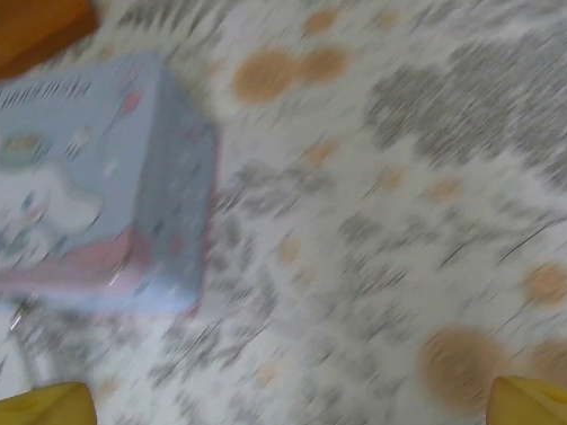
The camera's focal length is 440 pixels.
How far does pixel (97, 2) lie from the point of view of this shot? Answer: 40.5 cm
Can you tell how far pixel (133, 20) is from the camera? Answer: 37.8 cm
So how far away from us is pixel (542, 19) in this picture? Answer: 25.6 cm
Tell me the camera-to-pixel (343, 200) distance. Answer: 25.0 cm
